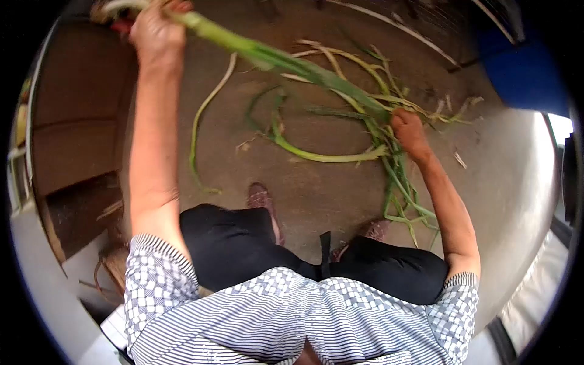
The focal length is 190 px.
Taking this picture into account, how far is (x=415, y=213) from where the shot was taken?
0.502m

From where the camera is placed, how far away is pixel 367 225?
547 millimetres

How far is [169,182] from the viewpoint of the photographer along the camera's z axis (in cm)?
20.7

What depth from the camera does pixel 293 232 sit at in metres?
0.596

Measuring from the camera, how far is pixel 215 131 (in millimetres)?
565

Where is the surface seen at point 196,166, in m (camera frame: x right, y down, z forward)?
(-0.343, -0.050, 0.607)

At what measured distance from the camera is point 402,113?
0.288 meters

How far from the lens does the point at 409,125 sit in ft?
0.881

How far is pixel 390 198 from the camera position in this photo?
1.679 ft

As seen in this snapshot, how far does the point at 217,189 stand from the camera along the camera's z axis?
2.000 feet

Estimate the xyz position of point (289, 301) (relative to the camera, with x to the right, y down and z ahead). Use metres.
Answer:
(-0.005, 0.161, 0.213)

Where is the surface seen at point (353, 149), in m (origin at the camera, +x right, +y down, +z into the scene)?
(0.169, -0.087, 0.500)
